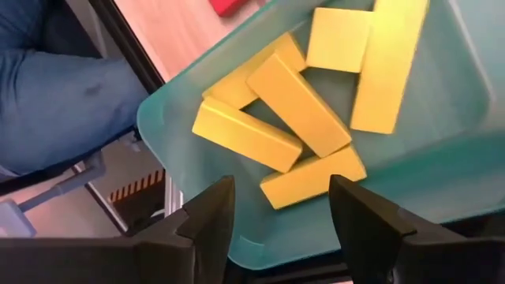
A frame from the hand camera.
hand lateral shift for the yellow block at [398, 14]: Right 63 mm
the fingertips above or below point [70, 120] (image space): Below
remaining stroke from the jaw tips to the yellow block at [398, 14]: 50 mm
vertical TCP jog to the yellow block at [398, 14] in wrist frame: Up 72 mm
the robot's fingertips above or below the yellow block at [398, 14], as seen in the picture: Below
